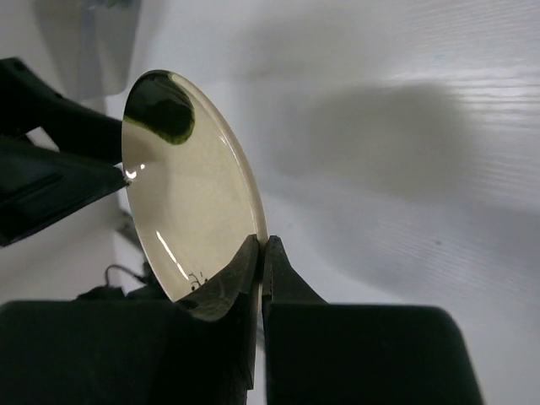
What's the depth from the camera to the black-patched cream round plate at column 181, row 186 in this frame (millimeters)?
208 millimeters.
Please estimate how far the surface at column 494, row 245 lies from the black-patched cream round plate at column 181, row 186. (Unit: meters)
0.196 meters.
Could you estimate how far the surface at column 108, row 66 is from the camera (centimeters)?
52.0 centimeters.
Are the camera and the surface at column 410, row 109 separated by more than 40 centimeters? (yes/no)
No.
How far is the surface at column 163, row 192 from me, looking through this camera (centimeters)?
22.6 centimeters.
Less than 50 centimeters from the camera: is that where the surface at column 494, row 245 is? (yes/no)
Yes.
